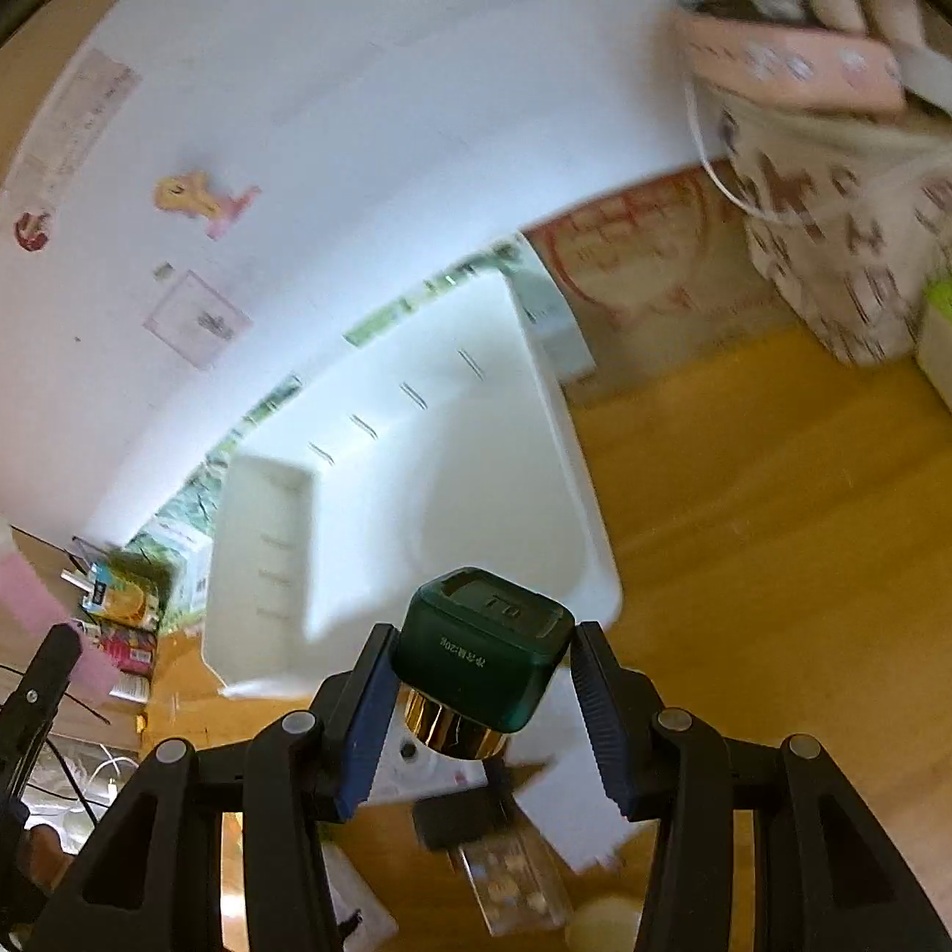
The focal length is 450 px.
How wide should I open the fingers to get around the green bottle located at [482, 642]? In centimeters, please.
3.5 cm

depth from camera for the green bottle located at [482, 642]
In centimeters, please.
9.4 cm

